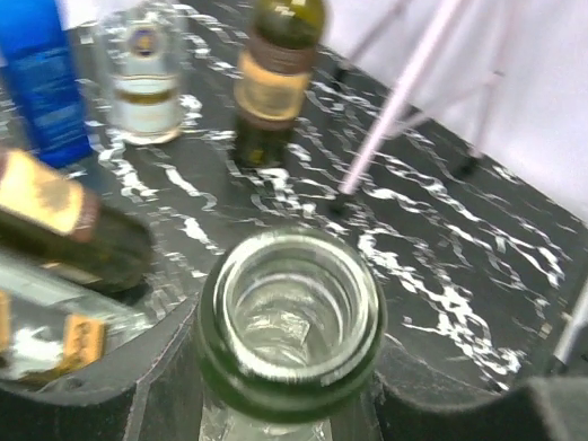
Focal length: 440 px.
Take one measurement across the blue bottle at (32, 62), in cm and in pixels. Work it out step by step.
Real size ≈ 6.0 cm
Edge pixels: (3, 75), (68, 48)
Size in the image = sqrt((68 - 3)^2 + (75 - 48)^2) = 70 px
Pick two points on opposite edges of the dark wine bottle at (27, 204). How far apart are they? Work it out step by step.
Real size ≈ 6.8 cm
Edge pixels: (9, 249), (44, 165)
Size in the image = sqrt((44 - 9)^2 + (249 - 165)^2) = 91 px
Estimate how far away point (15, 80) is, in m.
0.38
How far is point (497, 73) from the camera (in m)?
0.48
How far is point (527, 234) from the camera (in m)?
0.57
